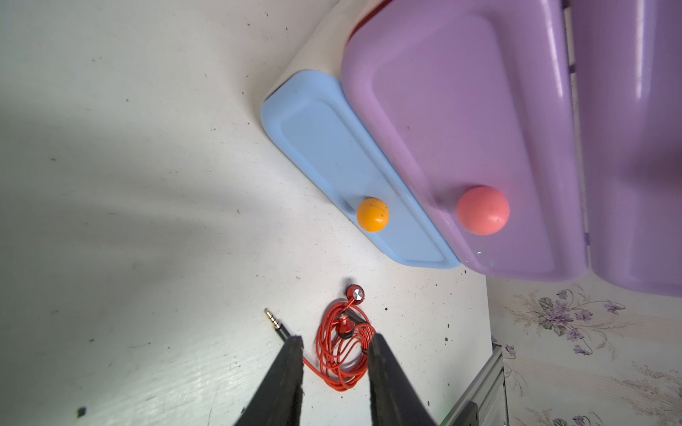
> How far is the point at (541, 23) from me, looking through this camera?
2.8 inches.
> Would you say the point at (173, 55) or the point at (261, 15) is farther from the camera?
The point at (261, 15).
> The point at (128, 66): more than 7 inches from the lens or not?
No.
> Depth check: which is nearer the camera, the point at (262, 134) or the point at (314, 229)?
The point at (262, 134).
